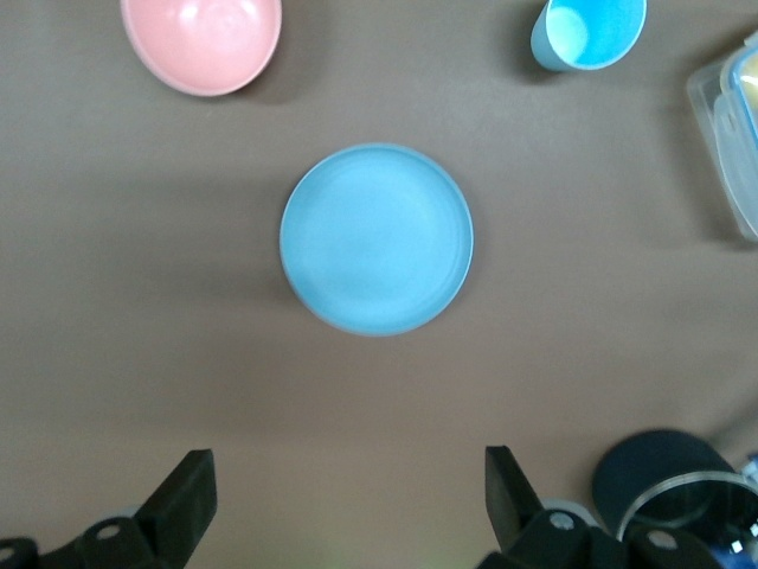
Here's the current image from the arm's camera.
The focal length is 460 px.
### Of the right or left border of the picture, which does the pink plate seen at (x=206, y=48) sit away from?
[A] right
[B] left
[A]

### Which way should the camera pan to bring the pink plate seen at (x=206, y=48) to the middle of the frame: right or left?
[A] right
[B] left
[B]

